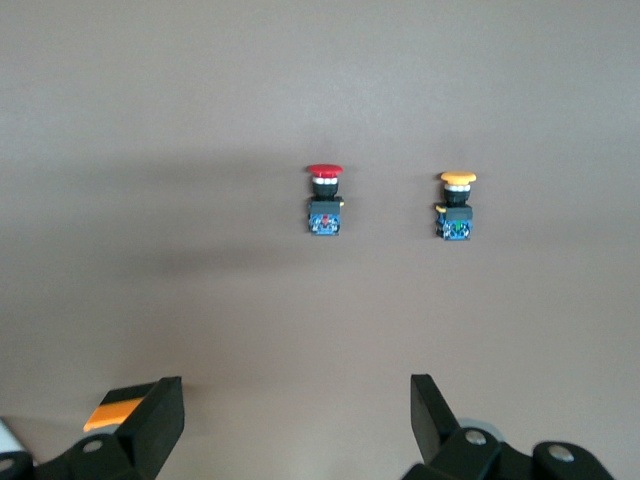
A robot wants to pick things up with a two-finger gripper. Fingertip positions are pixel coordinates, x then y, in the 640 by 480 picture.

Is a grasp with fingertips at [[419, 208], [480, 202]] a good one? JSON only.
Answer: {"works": true}

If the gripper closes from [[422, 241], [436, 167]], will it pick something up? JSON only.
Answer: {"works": false, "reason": "slips"}

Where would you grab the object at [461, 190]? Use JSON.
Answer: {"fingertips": [[427, 206], [473, 203]]}

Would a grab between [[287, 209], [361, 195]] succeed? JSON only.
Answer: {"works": true}

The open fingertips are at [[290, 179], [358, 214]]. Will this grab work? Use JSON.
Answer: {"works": true}

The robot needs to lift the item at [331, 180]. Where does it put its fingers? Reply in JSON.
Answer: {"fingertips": [[299, 198], [350, 198]]}

